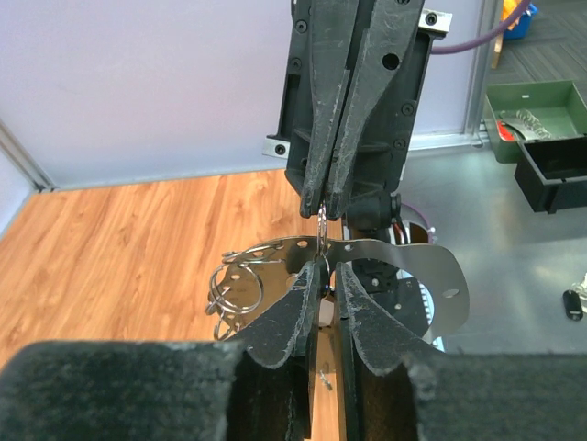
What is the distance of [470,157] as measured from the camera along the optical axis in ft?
2.61

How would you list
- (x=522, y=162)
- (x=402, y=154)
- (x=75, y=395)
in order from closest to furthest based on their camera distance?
(x=75, y=395)
(x=402, y=154)
(x=522, y=162)

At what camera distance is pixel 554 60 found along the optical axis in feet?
8.20

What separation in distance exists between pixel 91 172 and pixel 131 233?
281 mm

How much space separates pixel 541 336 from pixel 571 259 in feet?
0.52

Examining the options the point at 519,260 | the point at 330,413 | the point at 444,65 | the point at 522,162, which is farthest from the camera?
the point at 444,65

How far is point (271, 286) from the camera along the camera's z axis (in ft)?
0.55

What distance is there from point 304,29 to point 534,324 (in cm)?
54.0

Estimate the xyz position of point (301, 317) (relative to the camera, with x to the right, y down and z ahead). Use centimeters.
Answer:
(0.2, 2.3, 9.4)

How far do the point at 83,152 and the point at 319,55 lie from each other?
92.1cm

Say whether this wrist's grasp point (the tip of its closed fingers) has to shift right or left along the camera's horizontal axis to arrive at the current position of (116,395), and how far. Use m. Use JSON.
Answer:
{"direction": "left", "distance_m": 0.026}

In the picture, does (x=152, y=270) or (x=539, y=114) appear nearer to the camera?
(x=152, y=270)

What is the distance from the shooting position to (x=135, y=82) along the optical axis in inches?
32.18

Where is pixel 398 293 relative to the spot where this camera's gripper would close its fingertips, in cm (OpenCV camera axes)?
(15.1, 9.4, 45.4)

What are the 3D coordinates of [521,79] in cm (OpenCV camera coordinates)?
(145.6, -90.2, 240.2)

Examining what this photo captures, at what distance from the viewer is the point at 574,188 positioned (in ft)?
2.02

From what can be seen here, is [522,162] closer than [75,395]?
No

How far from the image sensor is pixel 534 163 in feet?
2.12

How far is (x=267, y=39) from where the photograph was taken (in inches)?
29.28

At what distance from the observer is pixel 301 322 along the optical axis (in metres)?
0.09

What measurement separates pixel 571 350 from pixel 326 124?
21.50 inches

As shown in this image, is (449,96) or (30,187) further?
(30,187)

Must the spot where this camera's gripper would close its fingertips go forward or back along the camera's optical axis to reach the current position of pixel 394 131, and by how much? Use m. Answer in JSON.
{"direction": "forward", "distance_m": 0.051}

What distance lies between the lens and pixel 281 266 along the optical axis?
0.16 metres

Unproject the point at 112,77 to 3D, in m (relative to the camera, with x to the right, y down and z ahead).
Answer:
(-0.354, -0.281, 0.814)

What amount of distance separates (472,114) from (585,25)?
115.26 inches

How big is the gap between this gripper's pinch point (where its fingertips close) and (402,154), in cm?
9.1
